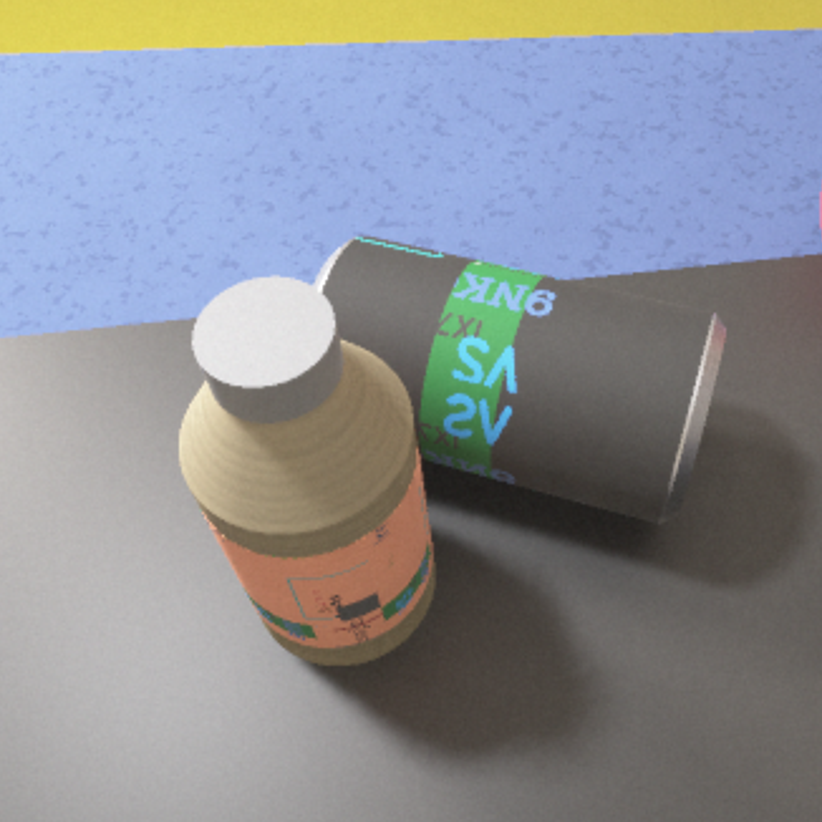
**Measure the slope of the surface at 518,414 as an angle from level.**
54°

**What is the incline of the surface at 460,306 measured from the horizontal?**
6°

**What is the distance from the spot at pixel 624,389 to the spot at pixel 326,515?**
9 cm

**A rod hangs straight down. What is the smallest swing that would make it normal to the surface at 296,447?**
57°

